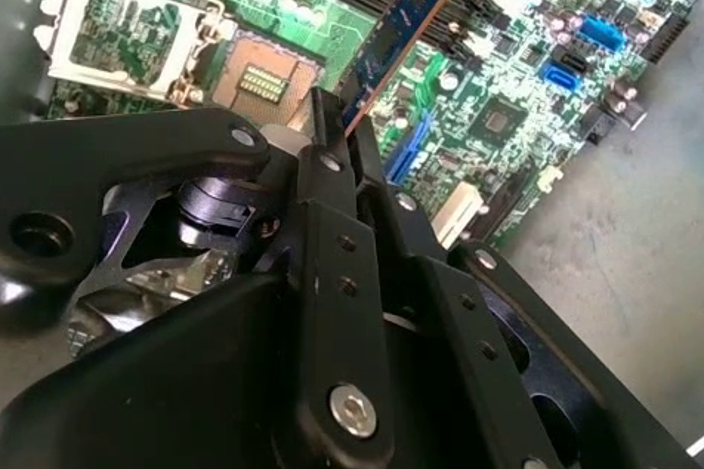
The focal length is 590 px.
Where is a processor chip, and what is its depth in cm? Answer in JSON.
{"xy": [502, 119], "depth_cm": 28.2}
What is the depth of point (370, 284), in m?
0.086
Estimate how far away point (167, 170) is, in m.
0.096
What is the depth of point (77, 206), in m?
0.076
